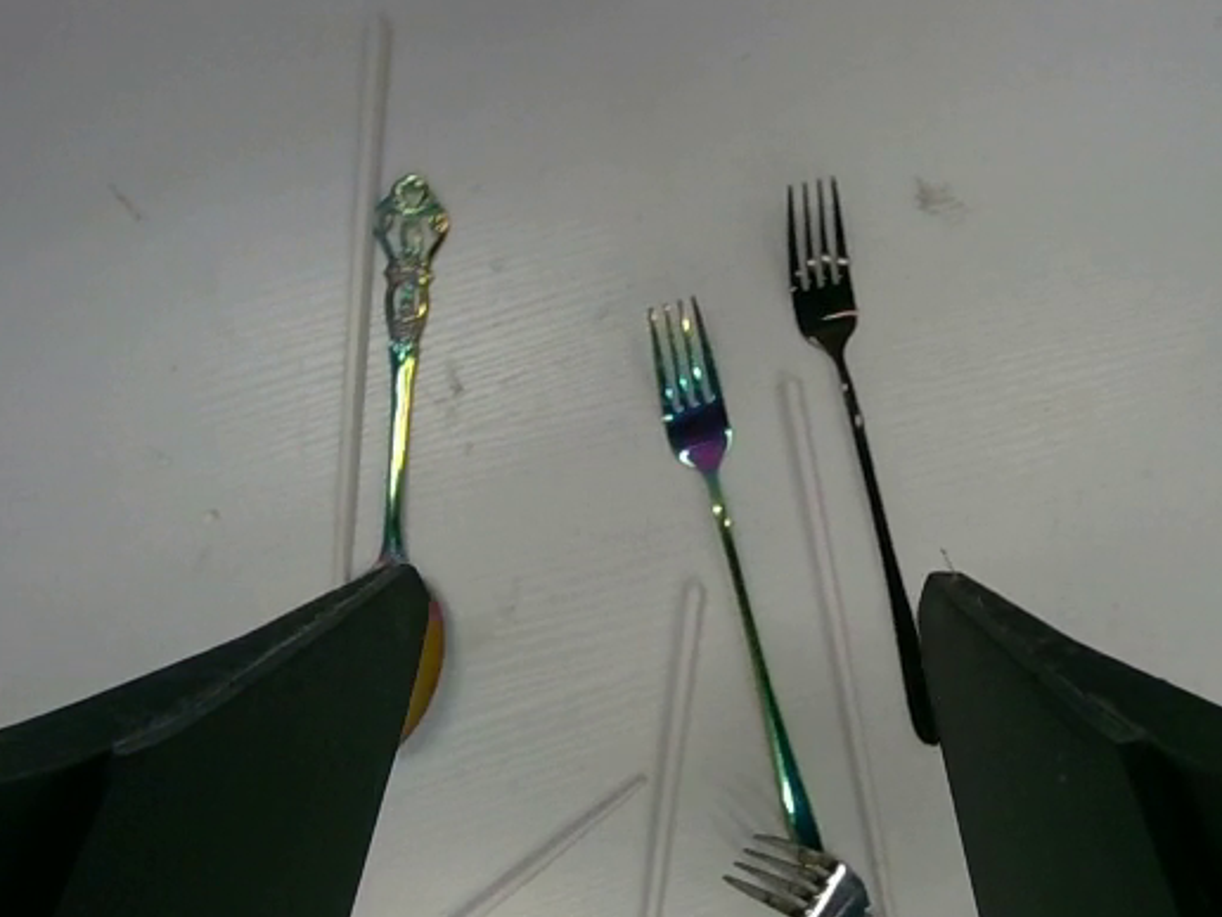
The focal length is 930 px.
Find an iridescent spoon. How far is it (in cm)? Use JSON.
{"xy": [410, 219], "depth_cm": 33.3}
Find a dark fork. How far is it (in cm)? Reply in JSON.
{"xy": [820, 273], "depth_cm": 34.4}
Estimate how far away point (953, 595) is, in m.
0.13
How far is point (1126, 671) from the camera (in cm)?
9.9
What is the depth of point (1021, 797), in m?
0.10
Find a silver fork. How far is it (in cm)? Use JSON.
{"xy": [815, 889], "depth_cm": 34.0}
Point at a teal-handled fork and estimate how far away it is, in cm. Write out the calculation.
Pixel: (695, 415)
Edges: (668, 307), (802, 845)
Span in the image = √((802 - 668)² + (845 - 307)²) = 554 px
Real span ≈ 20.5 cm
Depth = focal length · real span / span in the image = 930 · 20.5 / 554 = 34.4 cm
